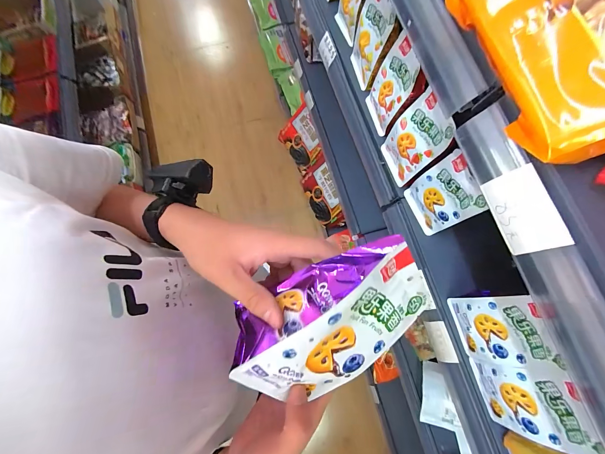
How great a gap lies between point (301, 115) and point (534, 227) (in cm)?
116.4

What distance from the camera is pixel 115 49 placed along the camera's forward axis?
161.0cm

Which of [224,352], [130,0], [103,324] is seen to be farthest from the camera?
[130,0]

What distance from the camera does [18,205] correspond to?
0.168 meters

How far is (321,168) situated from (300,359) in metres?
1.068

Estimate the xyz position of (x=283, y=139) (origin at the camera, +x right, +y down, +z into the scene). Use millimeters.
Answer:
(-100, -450, 1370)

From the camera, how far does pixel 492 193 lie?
9.66 inches

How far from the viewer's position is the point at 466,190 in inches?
15.09

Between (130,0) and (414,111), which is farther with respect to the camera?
(130,0)

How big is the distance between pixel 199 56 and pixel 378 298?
8.929 feet

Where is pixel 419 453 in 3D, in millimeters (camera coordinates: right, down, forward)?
(485, 939, 1098)

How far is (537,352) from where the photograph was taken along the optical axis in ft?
1.120

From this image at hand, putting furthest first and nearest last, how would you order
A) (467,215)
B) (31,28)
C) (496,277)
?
(31,28)
(496,277)
(467,215)

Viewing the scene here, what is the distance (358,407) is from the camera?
1316 mm

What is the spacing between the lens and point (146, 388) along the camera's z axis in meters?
0.184

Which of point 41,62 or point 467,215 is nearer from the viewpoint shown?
point 467,215

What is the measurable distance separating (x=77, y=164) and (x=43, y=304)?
0.157 meters

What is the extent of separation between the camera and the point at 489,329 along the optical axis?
0.391 metres

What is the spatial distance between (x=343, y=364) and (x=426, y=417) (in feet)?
2.339

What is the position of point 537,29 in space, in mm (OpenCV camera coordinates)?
(166, -139, 187)

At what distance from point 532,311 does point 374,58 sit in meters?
0.477

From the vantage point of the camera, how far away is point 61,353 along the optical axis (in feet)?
0.495

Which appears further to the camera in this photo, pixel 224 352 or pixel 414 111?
pixel 414 111
